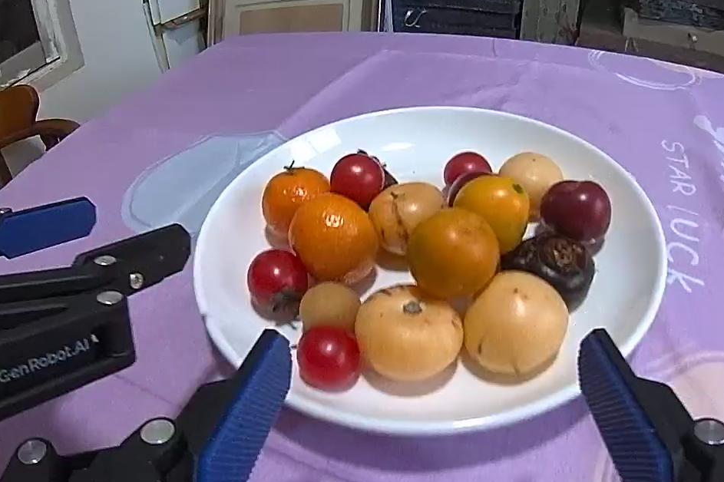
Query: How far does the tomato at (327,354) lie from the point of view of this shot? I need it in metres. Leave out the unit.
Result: 0.188
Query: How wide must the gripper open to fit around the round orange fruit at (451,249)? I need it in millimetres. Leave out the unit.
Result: 38
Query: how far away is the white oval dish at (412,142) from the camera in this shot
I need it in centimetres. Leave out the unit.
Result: 34.5
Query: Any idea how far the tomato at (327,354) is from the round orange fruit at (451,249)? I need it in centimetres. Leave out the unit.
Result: 6.7
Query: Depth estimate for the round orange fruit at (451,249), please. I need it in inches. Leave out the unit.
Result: 7.4
